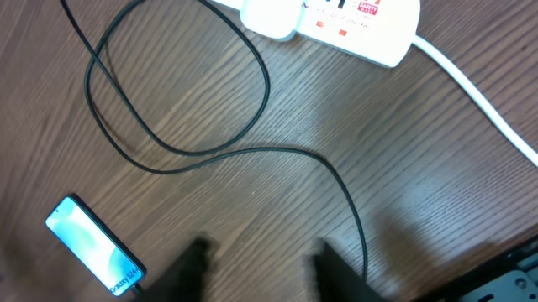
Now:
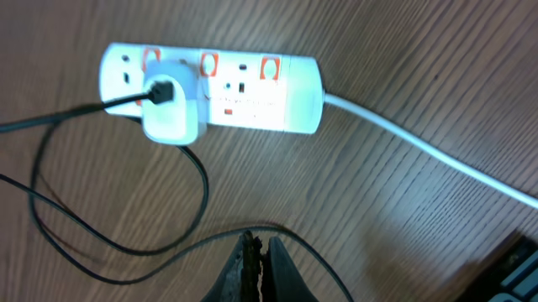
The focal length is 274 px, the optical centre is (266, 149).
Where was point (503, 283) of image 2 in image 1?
[520, 264]
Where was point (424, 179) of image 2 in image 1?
[475, 146]
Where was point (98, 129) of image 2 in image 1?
[179, 15]
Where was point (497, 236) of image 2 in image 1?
[525, 221]
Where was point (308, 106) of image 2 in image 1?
[398, 40]
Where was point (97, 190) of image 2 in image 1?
[156, 77]
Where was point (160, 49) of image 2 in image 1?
out of view
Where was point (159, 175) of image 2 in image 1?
[223, 77]
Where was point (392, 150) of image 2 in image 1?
[456, 110]
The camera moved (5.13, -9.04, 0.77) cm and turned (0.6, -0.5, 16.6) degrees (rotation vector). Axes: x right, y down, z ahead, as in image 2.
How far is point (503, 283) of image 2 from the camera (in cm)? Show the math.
Match in image 1: (520, 264)
Lens distortion: small
With the camera's turn undone = (520, 264) rotated by (-0.6, 0.5, -16.6) degrees = (548, 190)
Shift in y = 190 - 283 = -93 px
Pixels from centre = 190 - 149 = 41 px
Depth = (focal length * move down - pixels from centre * move ahead) / shift = (274 * (-9.04) - 41 * 0.77) / (-93) = (-2476.96 - 31.57) / (-93) = -2508.53 / (-93) = 27.0 cm
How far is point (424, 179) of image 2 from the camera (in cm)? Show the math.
Match in image 1: (475, 146)
Lens distortion: small
With the camera's turn undone = (475, 146) rotated by (-0.6, 0.5, -16.6) degrees = (469, 89)
Shift in y = 89 - 179 = -90 px
Pixels from centre = 89 - 149 = -60 px
Depth = (focal length * move down - pixels from centre * move ahead) / shift = (274 * (-9.04) - (-60) * 0.77) / (-90) = (-2476.96 - (-46.2)) / (-90) = -2430.76 / (-90) = 27.0 cm
